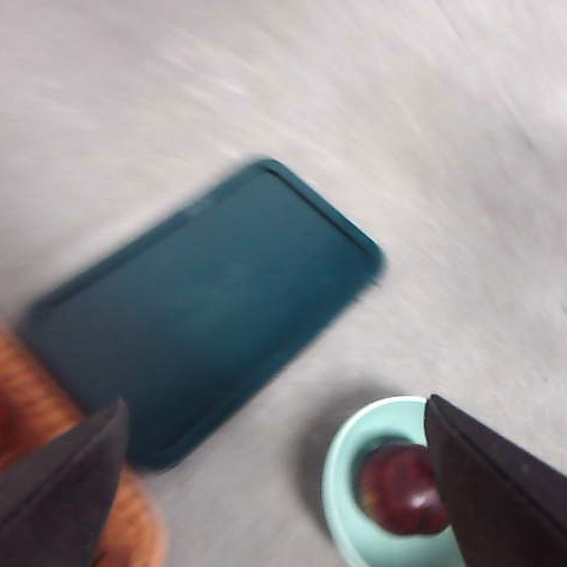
Operator: Is the plum neither left of the centre nor in the exact middle of the photo? Format: JSON
Robot: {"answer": "yes"}
Operator: If the wrist camera were remounted upside down, on which side of the plum would the gripper show up in its photos, right or left? Format: JSON
Robot: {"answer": "right"}
